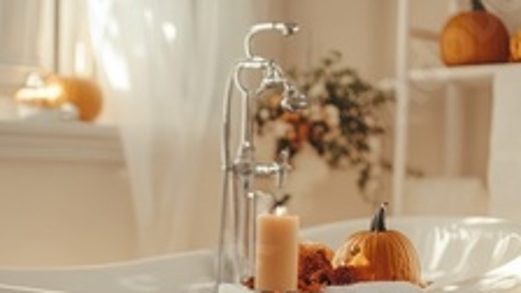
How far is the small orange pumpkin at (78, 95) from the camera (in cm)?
350.0
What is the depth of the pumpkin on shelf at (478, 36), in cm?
350.6
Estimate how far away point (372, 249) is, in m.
2.395
